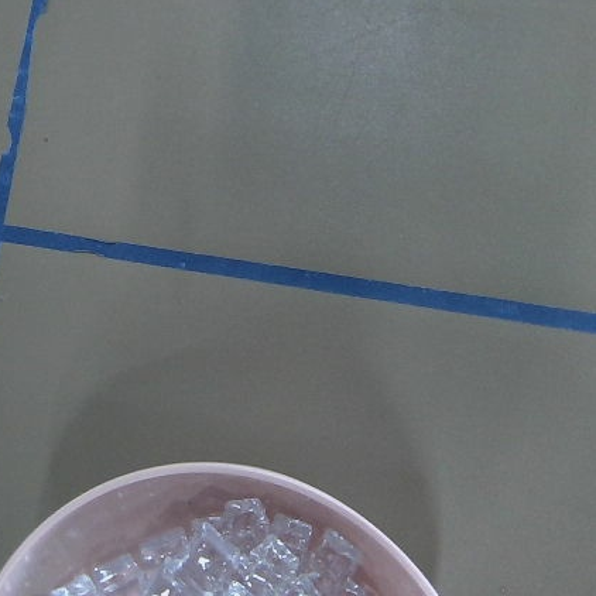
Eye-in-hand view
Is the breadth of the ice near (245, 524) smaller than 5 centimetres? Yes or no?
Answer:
yes
